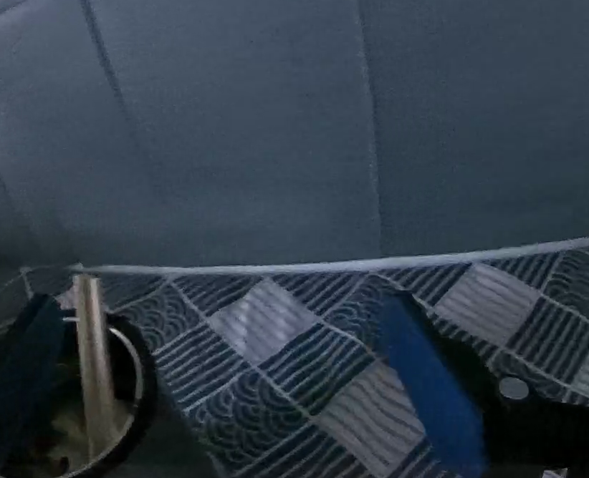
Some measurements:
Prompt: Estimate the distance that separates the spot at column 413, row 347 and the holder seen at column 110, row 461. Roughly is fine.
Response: approximately 5 in

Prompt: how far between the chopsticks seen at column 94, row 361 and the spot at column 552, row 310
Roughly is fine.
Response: approximately 15 in

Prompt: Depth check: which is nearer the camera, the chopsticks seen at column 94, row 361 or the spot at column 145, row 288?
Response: the chopsticks seen at column 94, row 361

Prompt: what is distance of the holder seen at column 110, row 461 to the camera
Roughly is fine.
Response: approximately 6 in

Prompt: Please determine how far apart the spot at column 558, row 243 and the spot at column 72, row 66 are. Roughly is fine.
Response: approximately 20 in

